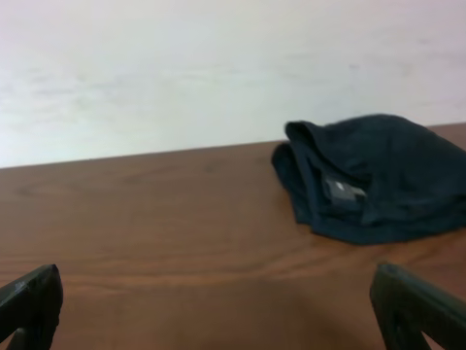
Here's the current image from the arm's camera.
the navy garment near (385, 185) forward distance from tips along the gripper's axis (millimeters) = 284
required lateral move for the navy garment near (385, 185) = right
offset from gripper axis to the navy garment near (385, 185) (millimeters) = right: 216, then down: 107
